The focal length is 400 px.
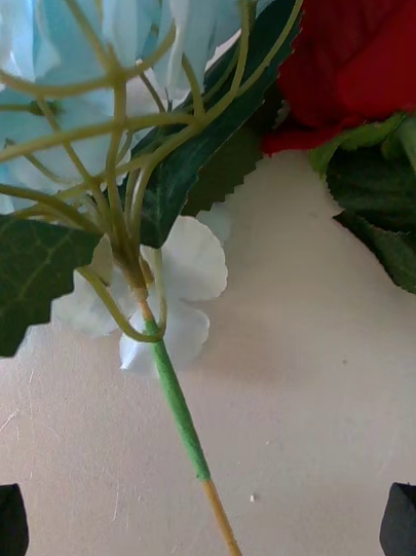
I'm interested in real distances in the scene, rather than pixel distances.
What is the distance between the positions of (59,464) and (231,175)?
12.1cm

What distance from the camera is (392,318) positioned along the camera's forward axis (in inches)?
6.16

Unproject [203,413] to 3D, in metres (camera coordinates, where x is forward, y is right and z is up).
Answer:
(0.142, -0.001, -0.049)

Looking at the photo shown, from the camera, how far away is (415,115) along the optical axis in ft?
0.40

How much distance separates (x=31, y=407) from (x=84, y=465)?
0.088 feet

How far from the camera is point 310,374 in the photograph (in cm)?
14.9

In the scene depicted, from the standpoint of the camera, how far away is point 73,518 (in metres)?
0.13

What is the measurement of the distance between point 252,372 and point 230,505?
0.154 ft

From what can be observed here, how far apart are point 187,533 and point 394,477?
79mm

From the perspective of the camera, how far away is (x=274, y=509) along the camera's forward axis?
0.14m

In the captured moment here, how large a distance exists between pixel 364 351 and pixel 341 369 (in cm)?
1.1

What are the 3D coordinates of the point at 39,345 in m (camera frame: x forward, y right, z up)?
(0.139, -0.059, -0.024)

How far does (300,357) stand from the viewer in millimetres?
149

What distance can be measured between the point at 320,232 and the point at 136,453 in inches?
4.22

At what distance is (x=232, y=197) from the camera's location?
15.7 cm

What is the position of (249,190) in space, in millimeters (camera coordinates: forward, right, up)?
(158, 16, 34)

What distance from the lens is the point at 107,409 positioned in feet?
0.45

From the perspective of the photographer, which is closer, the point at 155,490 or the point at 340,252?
the point at 155,490

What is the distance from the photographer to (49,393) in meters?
0.14

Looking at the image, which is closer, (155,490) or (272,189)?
(155,490)

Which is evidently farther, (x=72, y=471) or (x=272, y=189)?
(x=272, y=189)
